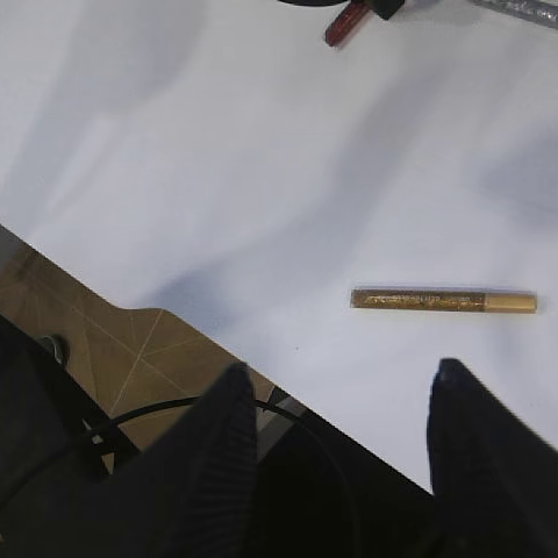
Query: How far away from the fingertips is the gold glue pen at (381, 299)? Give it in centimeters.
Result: 29.4
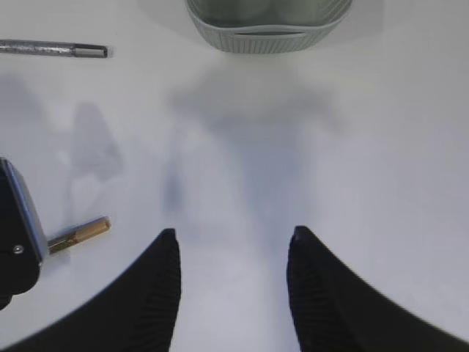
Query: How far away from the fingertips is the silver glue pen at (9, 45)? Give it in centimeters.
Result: 38.7
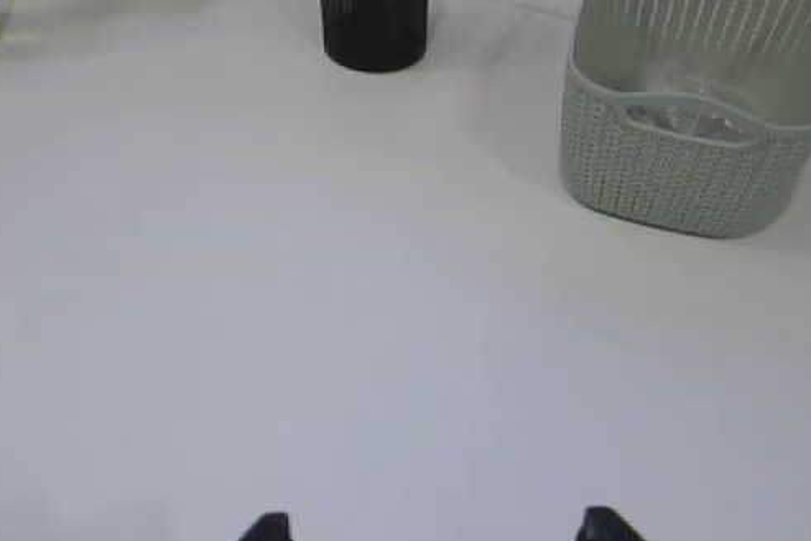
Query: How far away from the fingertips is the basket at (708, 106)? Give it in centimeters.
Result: 37.1
